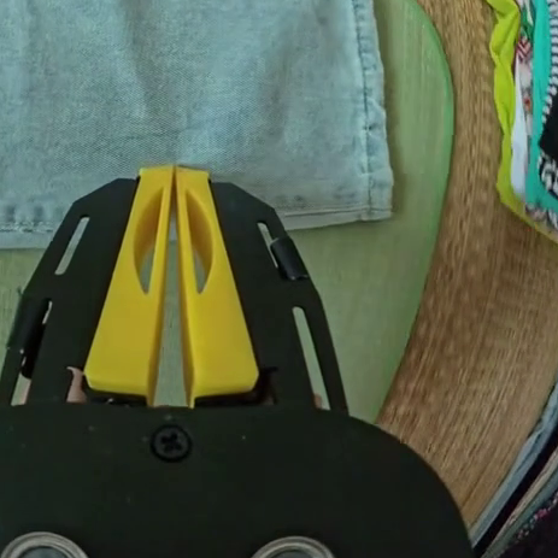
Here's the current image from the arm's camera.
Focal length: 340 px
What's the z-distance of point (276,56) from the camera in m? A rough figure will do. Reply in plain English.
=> Point (276,56) sits about 0.22 meters away.
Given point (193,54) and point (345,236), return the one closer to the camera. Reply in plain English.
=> Point (193,54), it seems.
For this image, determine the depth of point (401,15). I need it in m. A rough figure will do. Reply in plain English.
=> 0.27 meters.
